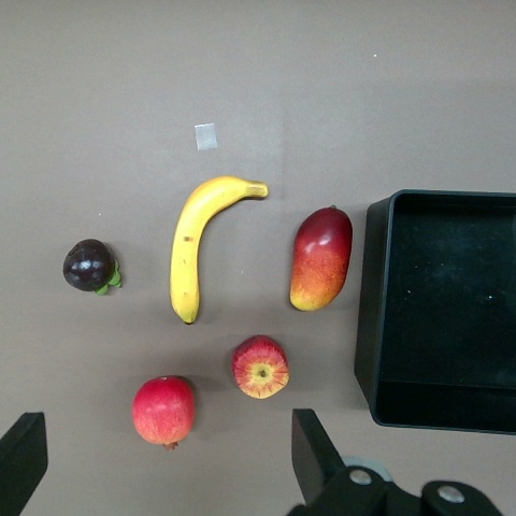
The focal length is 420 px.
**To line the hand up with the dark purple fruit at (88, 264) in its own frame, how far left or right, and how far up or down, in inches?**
Left 4.5 in and up 1.3 in.

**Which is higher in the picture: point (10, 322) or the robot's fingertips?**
Point (10, 322).

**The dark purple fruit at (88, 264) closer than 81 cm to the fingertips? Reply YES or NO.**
YES.

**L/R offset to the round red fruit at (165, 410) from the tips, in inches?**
Left 1.1 in.

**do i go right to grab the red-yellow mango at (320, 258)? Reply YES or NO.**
YES.

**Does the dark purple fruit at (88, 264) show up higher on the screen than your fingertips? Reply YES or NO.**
YES.

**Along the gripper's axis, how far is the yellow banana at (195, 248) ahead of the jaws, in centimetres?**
Roughly 32.5 cm.

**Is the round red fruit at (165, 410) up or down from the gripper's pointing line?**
Down.

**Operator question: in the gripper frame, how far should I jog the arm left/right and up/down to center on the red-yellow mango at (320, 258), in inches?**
Right 5.6 in and up 1.6 in.

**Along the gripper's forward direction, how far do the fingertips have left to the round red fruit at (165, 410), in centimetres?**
Roughly 30.3 cm.

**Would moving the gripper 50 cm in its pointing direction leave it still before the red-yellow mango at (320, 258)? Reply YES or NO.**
NO.

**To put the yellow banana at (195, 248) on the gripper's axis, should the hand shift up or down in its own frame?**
Up.

